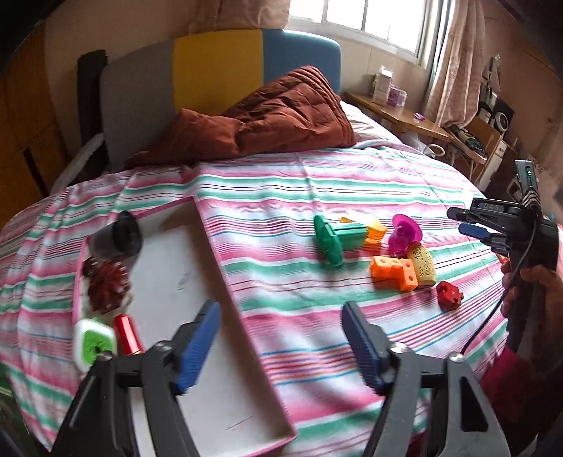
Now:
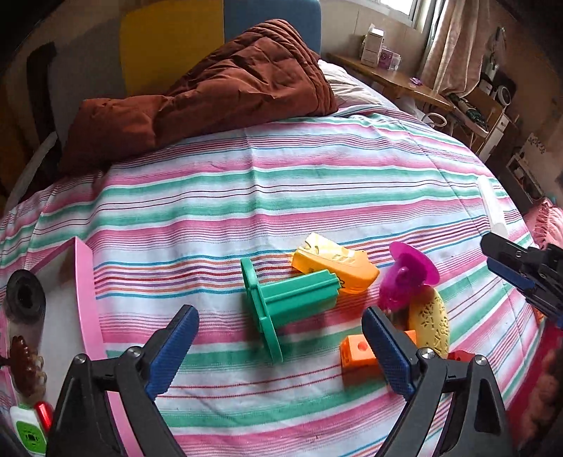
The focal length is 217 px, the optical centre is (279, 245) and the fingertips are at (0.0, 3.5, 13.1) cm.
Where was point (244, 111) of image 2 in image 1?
[296, 140]
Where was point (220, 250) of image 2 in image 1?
[296, 216]
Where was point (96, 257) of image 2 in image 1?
[206, 213]
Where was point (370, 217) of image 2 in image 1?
[380, 209]
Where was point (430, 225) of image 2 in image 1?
[420, 217]
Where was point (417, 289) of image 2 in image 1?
[410, 240]
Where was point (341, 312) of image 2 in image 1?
[367, 251]
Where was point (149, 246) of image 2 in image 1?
[248, 211]
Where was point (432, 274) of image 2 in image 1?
[418, 231]
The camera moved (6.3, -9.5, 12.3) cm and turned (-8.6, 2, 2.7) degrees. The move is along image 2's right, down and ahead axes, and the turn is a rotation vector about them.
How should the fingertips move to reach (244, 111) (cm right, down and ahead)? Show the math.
Match in image 1: (296, 140)
Lens distortion: too large to triangulate
Depth by eye ≈ 26.3 cm
Right of the camera ≈ -5.1 cm
Down from the camera ≈ -19.2 cm
Offset = (right, down, depth) - fingertips = (-5.1, -19.2, 26.3) - (0.0, 3.5, 13.1) = (-5.1, -22.7, 13.2) cm
Between the fingers? no
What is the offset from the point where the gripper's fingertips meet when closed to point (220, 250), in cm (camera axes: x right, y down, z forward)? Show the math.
Match in image 1: (296, 216)
Lens distortion: small
Corrected for the turn = (296, 216) rotated by (8.6, -2, -2.7) degrees = (287, 181)
Shift in y = 181 - 250 = -69 px
Pixels from centre = 181 - 245 = -64 px
Depth = (focal length · move down - pixels from centre · move ahead) / shift = (217 · (-9.5) - (-64) · 12.3) / (-69) = (-2061.5 - (-787.2)) / (-69) = -1274.3 / (-69) = 18.5 cm
Right of the camera ≈ -5.2 cm
Down from the camera ≈ 0.4 cm
Offset = (right, down, depth) - fingertips = (-5.2, 0.4, 18.5) - (0.0, 3.5, 13.1) = (-5.2, -3.1, 5.4) cm
Between the fingers? no
